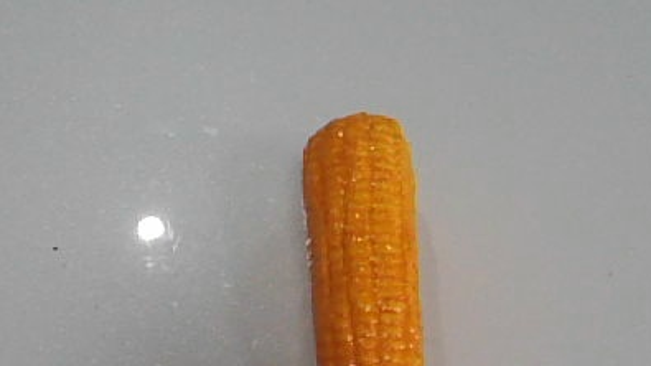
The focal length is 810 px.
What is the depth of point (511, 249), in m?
0.337
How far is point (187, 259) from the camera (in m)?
0.345
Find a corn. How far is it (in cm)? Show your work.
Pixel: (360, 180)
Opposite edges: (311, 290), (417, 285)
Apparent span = sqrt((417 - 311)**2 + (290 - 285)**2) = 106 px
True span ~ 3.8 cm
Distance = focal length * true span / apparent span = 810 * 3.8 / 106 = 29.0 cm
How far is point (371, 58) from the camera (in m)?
0.385
